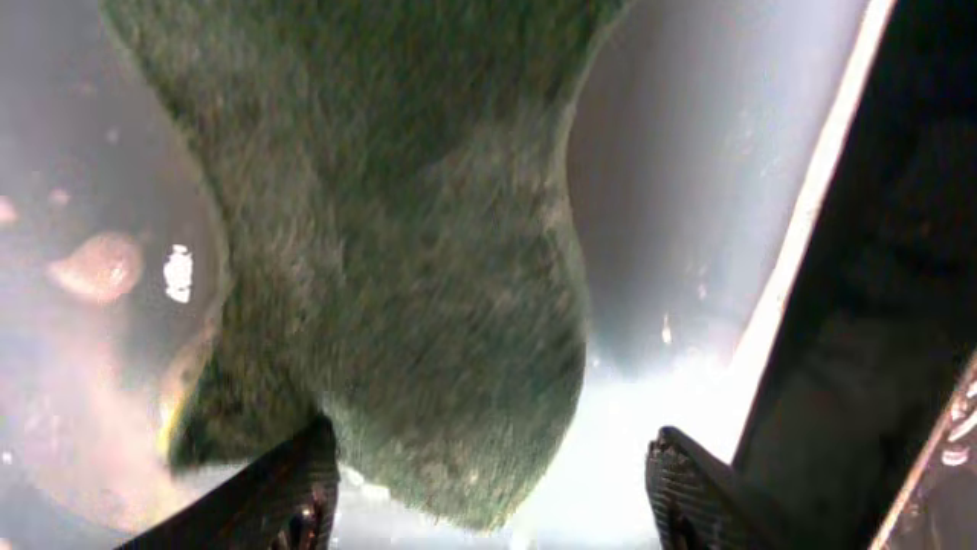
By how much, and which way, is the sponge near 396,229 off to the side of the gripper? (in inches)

Left: 0.6 in

